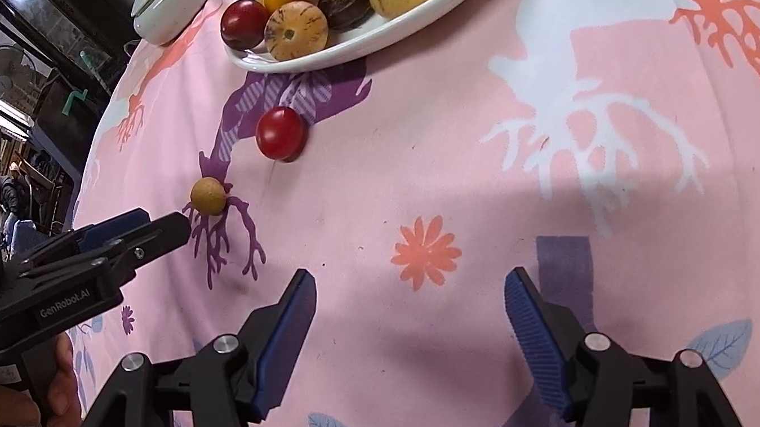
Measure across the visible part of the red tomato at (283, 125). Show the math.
Actual span ≈ 3.3 cm
Edge pixels: (272, 160), (290, 107)
Span in the image = sqrt((290 - 272)^2 + (160 - 107)^2) = 56 px
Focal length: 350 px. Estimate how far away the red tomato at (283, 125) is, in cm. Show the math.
Depth = focal length * actual span / span in the image = 350 * 3.3 / 56 = 20.6 cm
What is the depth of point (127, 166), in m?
0.306
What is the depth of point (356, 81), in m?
0.208
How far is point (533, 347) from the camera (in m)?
0.088
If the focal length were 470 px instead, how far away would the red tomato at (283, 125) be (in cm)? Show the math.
Depth = focal length * actual span / span in the image = 470 * 3.3 / 56 = 27.7 cm
